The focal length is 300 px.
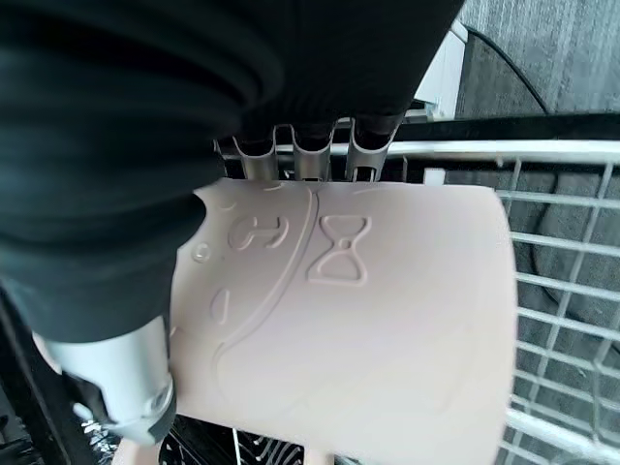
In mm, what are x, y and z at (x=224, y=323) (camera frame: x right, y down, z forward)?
(-21, 23, 93)

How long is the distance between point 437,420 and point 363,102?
84mm

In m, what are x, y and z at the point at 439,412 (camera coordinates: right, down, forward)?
(0.036, 0.041, 0.076)

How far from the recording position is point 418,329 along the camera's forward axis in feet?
0.27

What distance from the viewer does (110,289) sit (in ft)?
0.20

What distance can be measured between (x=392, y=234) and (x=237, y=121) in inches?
2.23

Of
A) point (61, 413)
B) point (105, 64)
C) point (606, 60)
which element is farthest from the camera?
point (606, 60)

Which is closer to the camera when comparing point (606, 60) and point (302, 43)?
point (302, 43)

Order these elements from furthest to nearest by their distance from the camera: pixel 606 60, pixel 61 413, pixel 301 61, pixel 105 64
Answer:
pixel 606 60 → pixel 61 413 → pixel 301 61 → pixel 105 64

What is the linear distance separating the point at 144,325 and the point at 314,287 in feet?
0.15

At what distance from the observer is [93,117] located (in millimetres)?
43

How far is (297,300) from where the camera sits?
0.296ft

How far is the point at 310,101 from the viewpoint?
0.08 meters

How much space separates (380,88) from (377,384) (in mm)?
76

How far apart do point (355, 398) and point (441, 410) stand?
0.069ft

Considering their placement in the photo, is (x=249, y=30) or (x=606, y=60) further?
(x=606, y=60)

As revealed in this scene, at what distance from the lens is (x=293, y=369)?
0.09 meters

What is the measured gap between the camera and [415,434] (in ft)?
0.26

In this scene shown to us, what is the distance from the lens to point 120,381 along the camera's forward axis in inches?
2.85

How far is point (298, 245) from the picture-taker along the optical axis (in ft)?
0.32

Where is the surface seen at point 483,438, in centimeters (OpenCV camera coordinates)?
(4.6, 4.6, 7.4)

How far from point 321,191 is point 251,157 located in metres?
0.04
